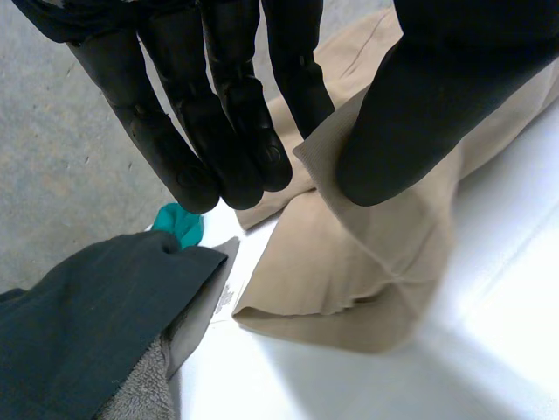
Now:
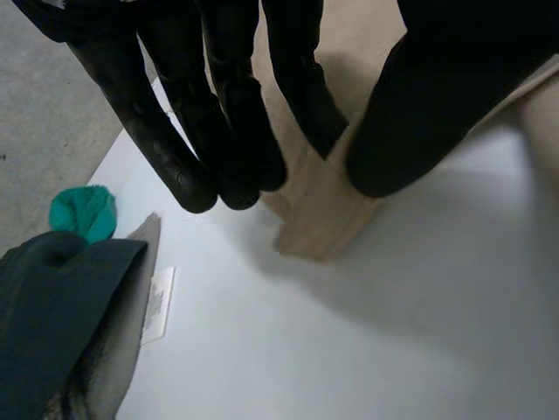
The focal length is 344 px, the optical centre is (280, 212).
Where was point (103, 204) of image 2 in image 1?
[196, 220]
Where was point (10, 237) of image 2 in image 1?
[113, 225]
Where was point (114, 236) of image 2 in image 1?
[201, 245]
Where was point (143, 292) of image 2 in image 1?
[219, 288]
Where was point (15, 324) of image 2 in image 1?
[139, 283]
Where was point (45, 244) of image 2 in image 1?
[160, 238]
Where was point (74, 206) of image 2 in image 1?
[175, 216]
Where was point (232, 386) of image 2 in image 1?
[272, 356]
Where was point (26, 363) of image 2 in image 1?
[144, 309]
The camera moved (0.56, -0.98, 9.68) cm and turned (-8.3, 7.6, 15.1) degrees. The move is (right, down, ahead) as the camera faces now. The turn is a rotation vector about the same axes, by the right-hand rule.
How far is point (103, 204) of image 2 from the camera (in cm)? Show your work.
Match in image 1: (196, 220)
Lens distortion: small
Without the rotation = (196, 220) rotated by (8.3, -7.6, -15.1) degrees = (145, 199)
Disparity in x = 145 − 103 = 42 px
Pixels from centre = 145 − 280 = -135 px
Depth = (focal length × move right − pixels from centre × move ahead) / disparity = (344 × 0.56 − (-135) × 9.68) / 42 = (192.64 − (-1306.8)) / 42 = 1499.44 / 42 = 35.7 cm
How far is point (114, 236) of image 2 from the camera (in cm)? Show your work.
Match in image 1: (201, 245)
Lens distortion: small
Without the rotation = (201, 245) rotated by (8.3, -7.6, -15.1) degrees = (158, 222)
Disparity in x = 158 − 114 = 44 px
Pixels from centre = 158 − 280 = -122 px
Depth = (focal length × move right − pixels from centre × move ahead) / disparity = (344 × 0.56 − (-122) × 9.68) / 44 = (192.64 − (-1180.96)) / 44 = 1373.6 / 44 = 31.2 cm
